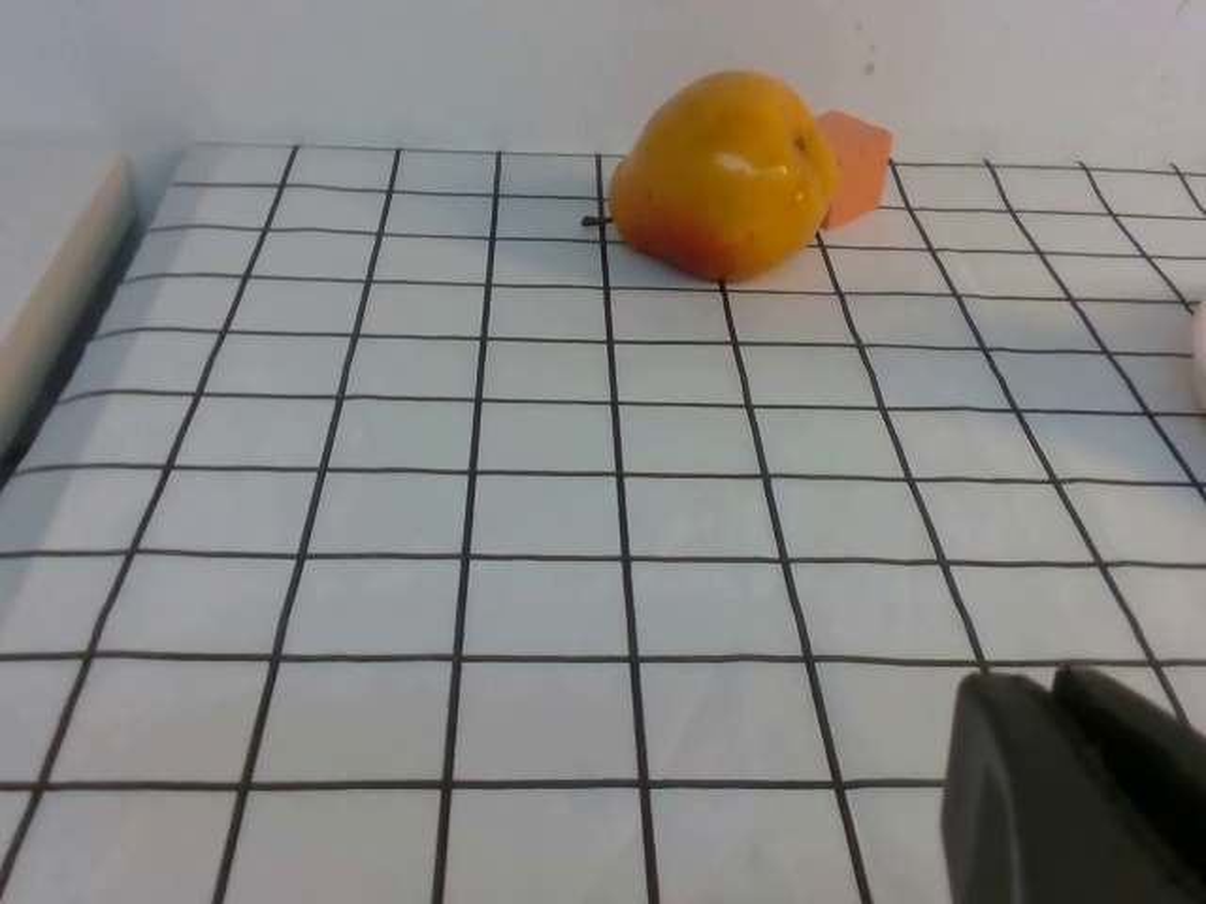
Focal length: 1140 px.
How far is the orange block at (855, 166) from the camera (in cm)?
51.7
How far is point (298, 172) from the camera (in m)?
0.542
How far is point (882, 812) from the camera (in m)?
0.288
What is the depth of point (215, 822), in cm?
27.7
